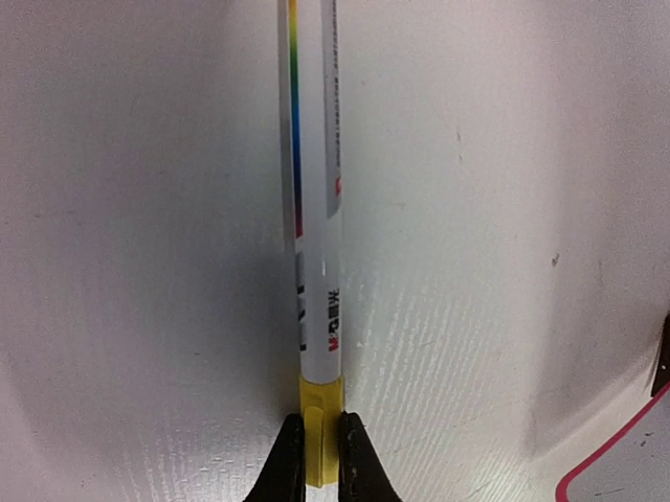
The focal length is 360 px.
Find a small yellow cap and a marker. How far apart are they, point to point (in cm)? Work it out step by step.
Small yellow cap: at (321, 402), depth ≈ 8.5 cm
Marker: at (312, 18), depth ≈ 7.4 cm
Offset in the image plane ≈ 9.4 cm
Depth offset = 8.5 - 7.4 = 1.1 cm
Distance = √(offset in the image plane² + depth offset²) = √(9.4² + 1.1²) = 9.5 cm
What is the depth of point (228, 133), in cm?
7.7
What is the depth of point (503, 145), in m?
0.096
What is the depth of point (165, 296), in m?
0.081
